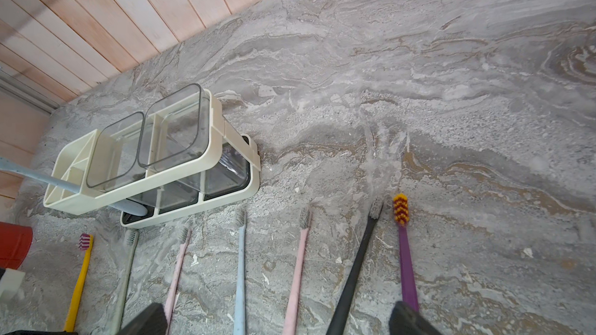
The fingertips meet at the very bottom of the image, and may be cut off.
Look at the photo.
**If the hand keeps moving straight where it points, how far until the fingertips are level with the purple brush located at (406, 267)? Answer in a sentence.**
Moving straight along its axis, the tool tip reaches the level of the purple brush located at (406, 267) after 9.1cm.

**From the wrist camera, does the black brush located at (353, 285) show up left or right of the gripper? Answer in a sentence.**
With the gripper as reference, the black brush located at (353, 285) sits to the right.

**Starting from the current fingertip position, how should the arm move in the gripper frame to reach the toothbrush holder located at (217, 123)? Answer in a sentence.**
The three-part move needed to put the fingertips on the toothbrush holder located at (217, 123) is 6.4cm to the left, 3.4cm up and 17.1cm forward.

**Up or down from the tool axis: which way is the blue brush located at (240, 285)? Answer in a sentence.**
To aim directly at the blue brush located at (240, 285), the end effector must shift, in its own frame, down.

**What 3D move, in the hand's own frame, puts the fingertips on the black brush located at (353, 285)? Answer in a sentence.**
Using the gripper's own axes, the move from the fingertips to the black brush located at (353, 285) is 6.8cm to the right, 8.8cm down and 9.3cm forward.

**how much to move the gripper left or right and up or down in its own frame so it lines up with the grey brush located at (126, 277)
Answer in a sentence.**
The in-plane displacement from the gripper axis to the grey brush located at (126, 277) amounts to 22.2cm to the left and 17.6cm down.

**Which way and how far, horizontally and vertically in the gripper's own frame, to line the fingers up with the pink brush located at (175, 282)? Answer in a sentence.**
The sideways and vertical offset from the gripper's axis to the pink brush located at (175, 282) is 13.3cm to the left and 14.9cm down.

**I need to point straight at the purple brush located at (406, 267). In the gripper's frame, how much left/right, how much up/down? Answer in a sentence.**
In the end effector's frame, pointing the fingers straight at the purple brush located at (406, 267) calls for a shift of 11.1cm to the right and 6.6cm down.

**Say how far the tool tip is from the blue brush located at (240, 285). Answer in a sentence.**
The distance from the fingertips to the blue brush located at (240, 285) is 17.9cm.

